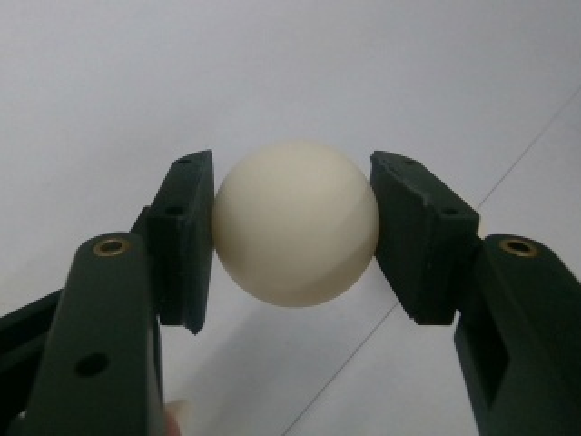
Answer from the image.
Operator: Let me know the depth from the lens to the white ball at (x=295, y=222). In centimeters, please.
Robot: Maybe 9 cm.
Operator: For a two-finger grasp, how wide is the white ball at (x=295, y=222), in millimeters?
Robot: roughly 44 mm
